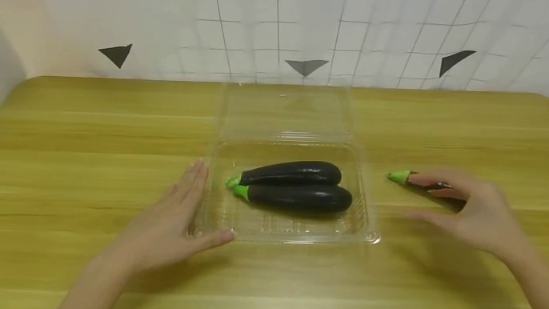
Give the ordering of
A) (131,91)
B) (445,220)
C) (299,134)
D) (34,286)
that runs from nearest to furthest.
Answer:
1. (445,220)
2. (34,286)
3. (299,134)
4. (131,91)

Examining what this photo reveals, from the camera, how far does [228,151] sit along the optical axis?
59.2 centimetres

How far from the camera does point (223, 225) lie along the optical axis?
0.528m

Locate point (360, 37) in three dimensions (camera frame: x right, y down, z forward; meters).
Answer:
(0.140, -0.211, 0.603)

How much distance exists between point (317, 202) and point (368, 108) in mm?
241

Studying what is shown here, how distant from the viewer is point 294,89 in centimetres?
70.5

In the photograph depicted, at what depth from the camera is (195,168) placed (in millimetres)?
515

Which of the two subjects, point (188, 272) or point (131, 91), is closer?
point (188, 272)

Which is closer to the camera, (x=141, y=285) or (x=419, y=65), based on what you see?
(x=141, y=285)

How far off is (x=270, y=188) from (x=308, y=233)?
0.285 ft

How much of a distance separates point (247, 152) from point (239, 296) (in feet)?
0.733

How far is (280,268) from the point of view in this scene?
0.501m

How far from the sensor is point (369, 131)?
65.1cm

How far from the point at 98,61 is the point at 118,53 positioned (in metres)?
0.043

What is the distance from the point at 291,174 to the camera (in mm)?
557

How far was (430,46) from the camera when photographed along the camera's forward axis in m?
0.621

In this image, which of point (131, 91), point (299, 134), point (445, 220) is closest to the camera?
point (445, 220)

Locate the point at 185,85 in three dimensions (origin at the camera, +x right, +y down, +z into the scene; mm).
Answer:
(-172, -148, 728)

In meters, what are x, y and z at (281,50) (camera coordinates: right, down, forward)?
(0.012, -0.196, 0.631)

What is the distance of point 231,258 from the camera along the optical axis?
1.660 ft

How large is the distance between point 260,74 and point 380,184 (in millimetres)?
303

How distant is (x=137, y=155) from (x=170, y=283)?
0.237 meters

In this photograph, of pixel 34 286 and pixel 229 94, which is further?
pixel 229 94
